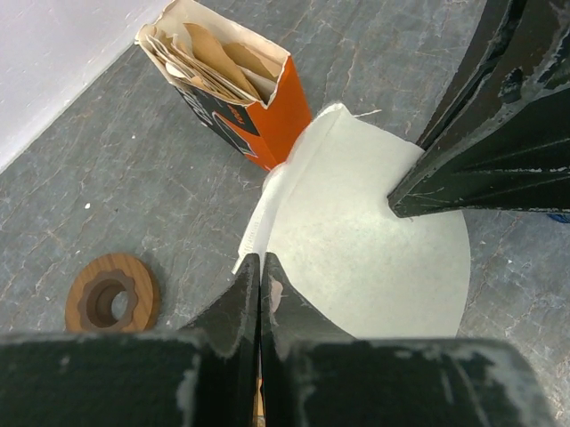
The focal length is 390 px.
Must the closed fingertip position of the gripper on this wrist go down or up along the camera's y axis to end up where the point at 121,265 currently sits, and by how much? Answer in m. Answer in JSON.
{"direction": "down", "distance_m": 0.032}

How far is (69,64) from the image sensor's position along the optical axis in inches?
19.61

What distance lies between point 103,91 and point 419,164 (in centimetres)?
47.5

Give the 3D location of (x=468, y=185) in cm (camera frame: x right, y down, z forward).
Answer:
(6.7, -1.0, 14.4)

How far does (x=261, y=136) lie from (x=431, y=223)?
0.557 ft

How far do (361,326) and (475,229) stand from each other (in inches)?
8.56

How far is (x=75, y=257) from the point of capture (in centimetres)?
41.9

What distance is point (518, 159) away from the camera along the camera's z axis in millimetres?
128

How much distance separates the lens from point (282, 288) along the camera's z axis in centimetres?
10.5

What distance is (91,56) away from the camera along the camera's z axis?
509 mm

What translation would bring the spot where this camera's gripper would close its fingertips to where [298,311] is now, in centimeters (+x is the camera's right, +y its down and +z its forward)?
(1.2, 0.4, -6.0)

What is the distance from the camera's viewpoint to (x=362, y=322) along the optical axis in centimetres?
16.0

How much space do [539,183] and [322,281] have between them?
8.5 cm

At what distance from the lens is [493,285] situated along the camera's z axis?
314mm

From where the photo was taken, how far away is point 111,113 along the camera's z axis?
1.569ft

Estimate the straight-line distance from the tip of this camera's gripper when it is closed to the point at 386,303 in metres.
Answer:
0.057

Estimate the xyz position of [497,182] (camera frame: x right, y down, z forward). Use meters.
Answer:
(0.076, -0.011, 0.141)

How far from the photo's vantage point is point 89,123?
482mm

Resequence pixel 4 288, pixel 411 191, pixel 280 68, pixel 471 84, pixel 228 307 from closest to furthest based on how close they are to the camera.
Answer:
pixel 228 307 < pixel 471 84 < pixel 411 191 < pixel 280 68 < pixel 4 288

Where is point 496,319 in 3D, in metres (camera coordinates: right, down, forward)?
(0.164, 0.083, 0.306)

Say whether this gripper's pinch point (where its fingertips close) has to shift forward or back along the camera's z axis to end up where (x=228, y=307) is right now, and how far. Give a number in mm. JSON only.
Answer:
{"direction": "back", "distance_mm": 57}

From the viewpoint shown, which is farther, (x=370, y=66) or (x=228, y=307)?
(x=370, y=66)

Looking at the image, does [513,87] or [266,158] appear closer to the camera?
[513,87]

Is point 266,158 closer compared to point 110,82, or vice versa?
point 266,158

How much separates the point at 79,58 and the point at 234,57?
31.2cm

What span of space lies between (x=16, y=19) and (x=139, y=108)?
0.544 ft

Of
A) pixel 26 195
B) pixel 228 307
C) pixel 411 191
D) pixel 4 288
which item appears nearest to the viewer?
pixel 228 307
